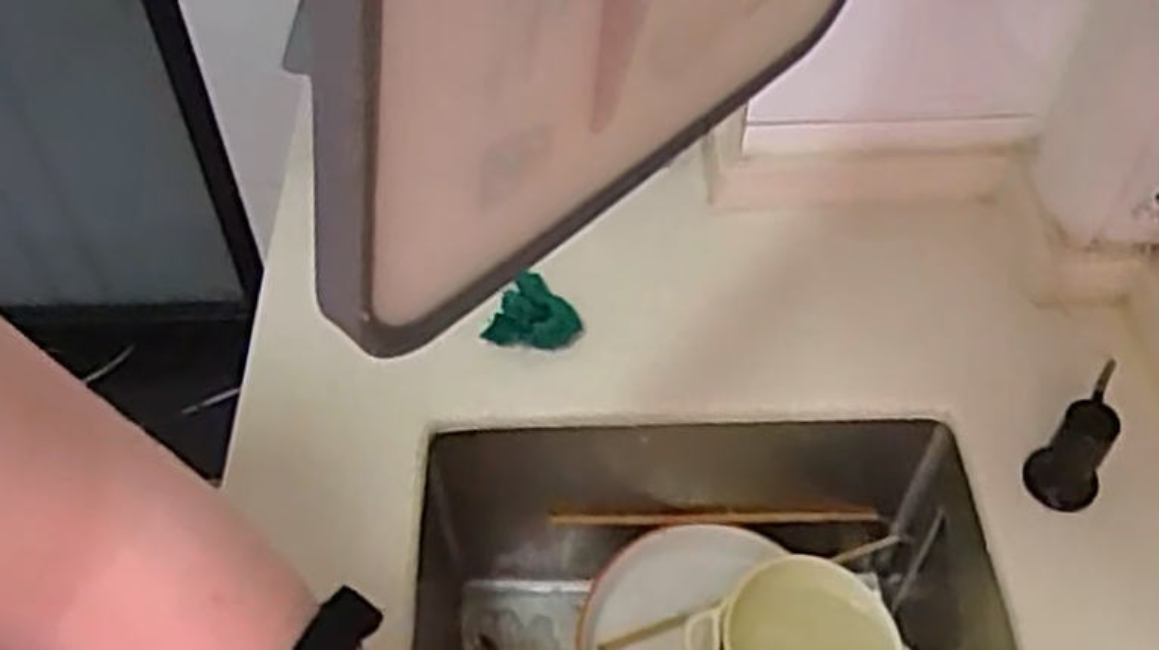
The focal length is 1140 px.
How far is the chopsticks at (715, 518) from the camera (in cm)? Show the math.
Opposite edges: (549, 518), (881, 518)
Physical size ~ 24.5 cm
Apparent size = 881 - 549 = 332 px
Depth = focal length * physical size / apparent size = 1140 * 24.5 / 332 = 84.1 cm
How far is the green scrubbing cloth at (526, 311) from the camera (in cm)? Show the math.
Opposite edges: (482, 332), (583, 332)
Physical size ~ 6.7 cm
Apparent size = 583 - 482 = 101 px
Depth = focal length * physical size / apparent size = 1140 * 6.7 / 101 = 75.6 cm
